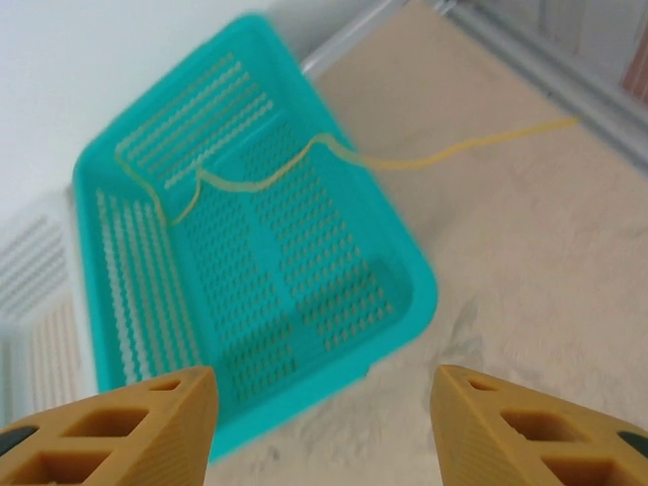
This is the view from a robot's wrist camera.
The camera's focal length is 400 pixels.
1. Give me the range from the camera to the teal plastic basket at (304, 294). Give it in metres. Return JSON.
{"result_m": 0.374}
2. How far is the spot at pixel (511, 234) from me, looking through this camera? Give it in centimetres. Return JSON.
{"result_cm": 31.5}
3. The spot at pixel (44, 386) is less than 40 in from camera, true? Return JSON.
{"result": true}
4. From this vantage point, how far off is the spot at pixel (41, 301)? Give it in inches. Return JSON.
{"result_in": 20.6}
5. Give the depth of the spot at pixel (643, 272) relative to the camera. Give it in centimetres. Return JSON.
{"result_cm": 27.1}
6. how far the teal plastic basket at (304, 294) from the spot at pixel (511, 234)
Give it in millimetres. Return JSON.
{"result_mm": 186}
